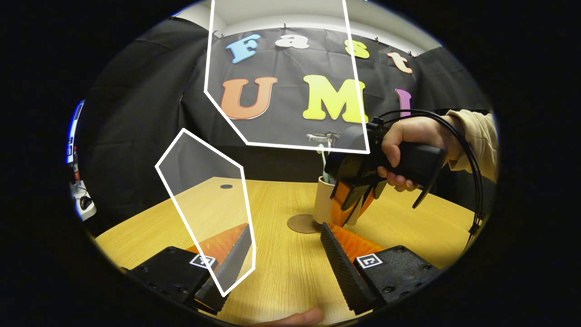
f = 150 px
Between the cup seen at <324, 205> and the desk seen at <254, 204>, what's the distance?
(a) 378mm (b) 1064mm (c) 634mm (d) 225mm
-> (d)
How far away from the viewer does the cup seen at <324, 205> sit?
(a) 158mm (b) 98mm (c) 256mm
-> (c)
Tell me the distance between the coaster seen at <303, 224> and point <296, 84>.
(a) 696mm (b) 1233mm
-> (a)
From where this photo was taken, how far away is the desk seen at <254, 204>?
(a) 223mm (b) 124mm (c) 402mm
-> (c)
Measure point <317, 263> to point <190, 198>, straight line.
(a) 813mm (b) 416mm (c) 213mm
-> (b)
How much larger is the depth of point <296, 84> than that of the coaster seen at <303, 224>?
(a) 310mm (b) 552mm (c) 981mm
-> (a)
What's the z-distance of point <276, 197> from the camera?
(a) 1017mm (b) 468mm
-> (b)
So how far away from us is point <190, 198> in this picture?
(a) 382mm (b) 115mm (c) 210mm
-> (a)
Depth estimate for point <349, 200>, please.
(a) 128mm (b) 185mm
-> (b)
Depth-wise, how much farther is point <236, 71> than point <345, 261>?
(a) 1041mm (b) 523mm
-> (b)
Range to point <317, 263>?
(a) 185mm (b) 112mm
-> (a)
